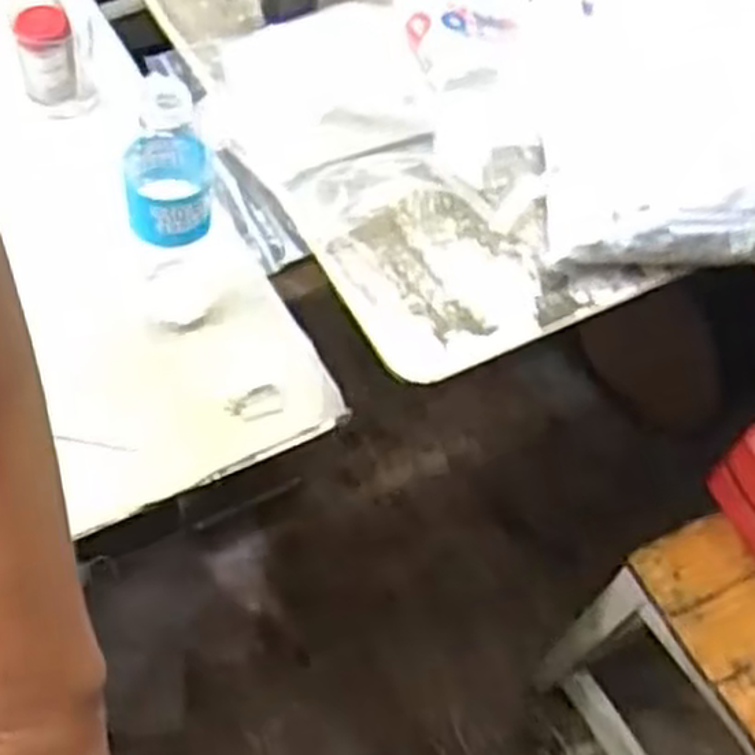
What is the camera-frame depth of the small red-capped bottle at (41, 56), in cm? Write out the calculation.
Edge pixels: (35, 4), (58, 107)
True span parallel to the image plane ≈ 9.2 cm
Apparent span = √((58 − 35)² + (107 − 4)²) = 106 px
Focal length ≈ 1020 px
Depth = focal length × true span ÷ apparent span = 1020 × 9.2 ÷ 106 = 88.5 cm
